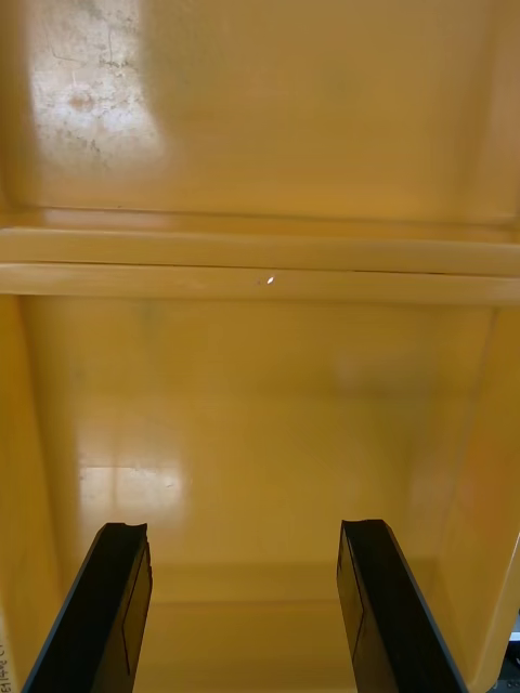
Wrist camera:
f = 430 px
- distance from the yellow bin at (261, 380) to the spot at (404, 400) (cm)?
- Approximately 10.1 centimetres.
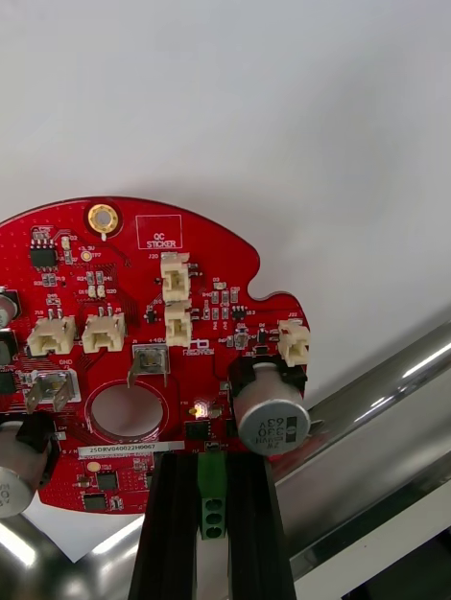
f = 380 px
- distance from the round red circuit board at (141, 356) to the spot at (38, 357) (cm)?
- Approximately 2.5 centimetres.
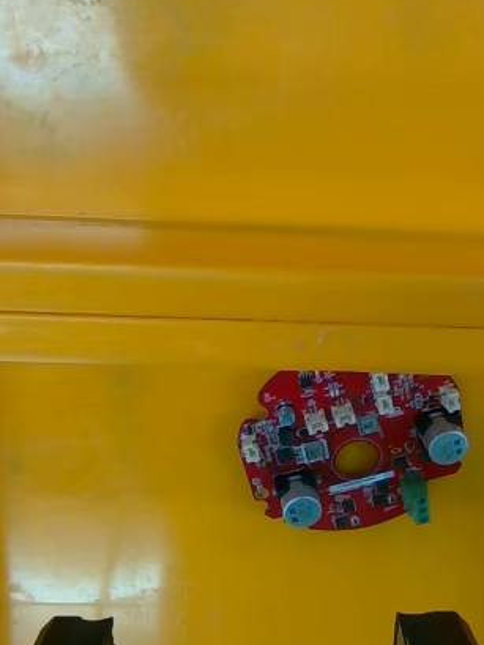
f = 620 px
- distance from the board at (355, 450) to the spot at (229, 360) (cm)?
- Approximately 9.8 centimetres.
